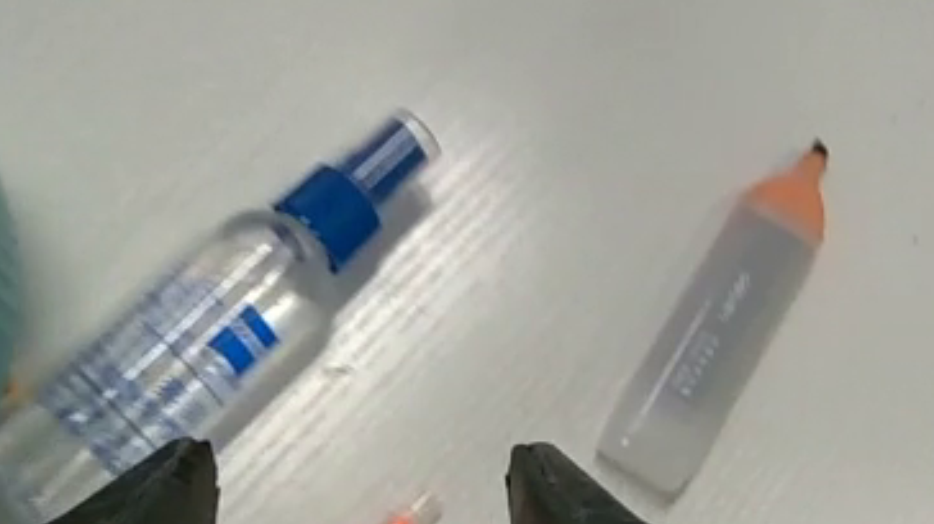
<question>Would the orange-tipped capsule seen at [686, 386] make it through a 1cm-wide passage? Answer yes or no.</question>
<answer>No</answer>
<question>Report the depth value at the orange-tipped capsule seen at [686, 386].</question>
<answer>Roughly 24.5cm</answer>
